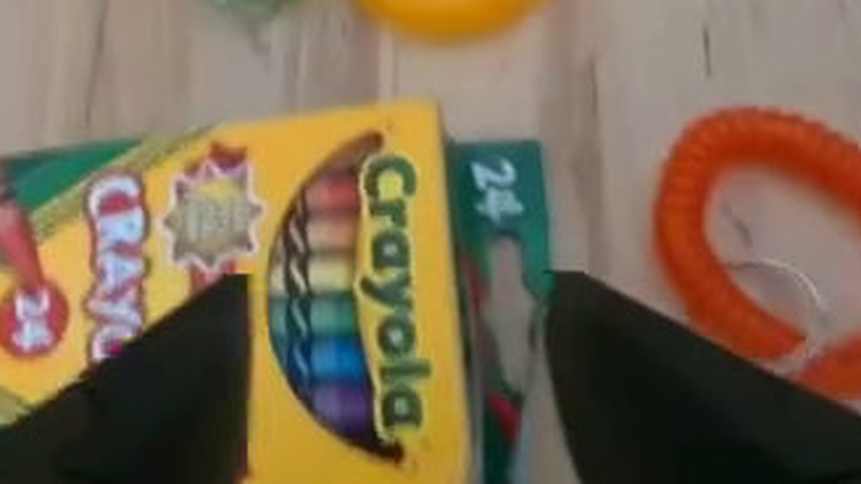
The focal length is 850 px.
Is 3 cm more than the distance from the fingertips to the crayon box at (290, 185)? No.
